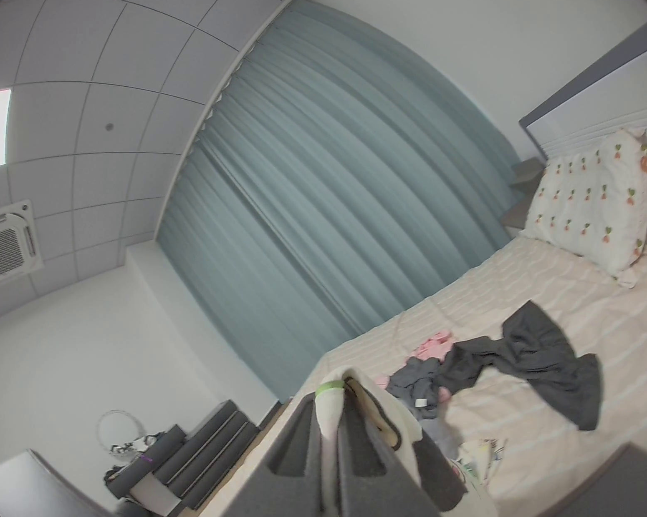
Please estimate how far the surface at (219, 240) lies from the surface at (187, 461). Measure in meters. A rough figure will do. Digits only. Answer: 2.3
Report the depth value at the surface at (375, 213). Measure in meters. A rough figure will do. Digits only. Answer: 1.5
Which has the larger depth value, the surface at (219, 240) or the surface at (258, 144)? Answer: surface at (219, 240)
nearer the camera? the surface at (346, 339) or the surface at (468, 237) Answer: surface at (468, 237)
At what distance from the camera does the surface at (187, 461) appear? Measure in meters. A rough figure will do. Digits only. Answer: 1.3
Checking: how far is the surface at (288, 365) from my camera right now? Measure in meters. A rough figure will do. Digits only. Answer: 2.2
